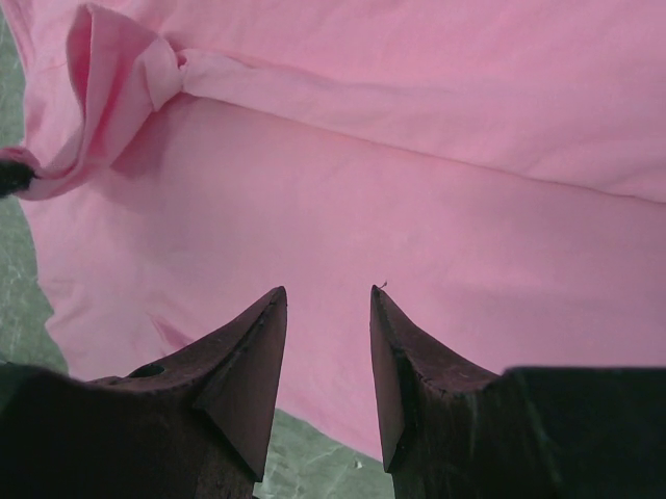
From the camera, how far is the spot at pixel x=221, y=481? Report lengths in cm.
8 cm
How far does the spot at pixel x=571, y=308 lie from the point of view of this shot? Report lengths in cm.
21 cm
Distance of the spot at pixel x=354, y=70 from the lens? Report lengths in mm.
246 mm
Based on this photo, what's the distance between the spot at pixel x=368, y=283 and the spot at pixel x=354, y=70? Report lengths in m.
0.13 m
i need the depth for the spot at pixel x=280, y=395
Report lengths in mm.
308 mm
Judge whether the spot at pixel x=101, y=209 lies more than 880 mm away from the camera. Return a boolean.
false
